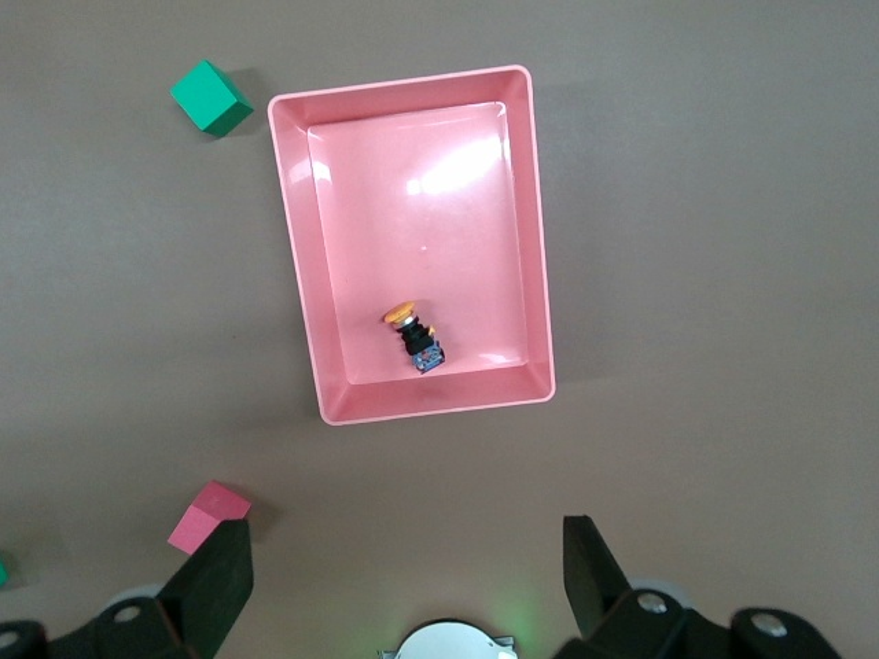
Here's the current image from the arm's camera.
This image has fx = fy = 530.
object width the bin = 25cm
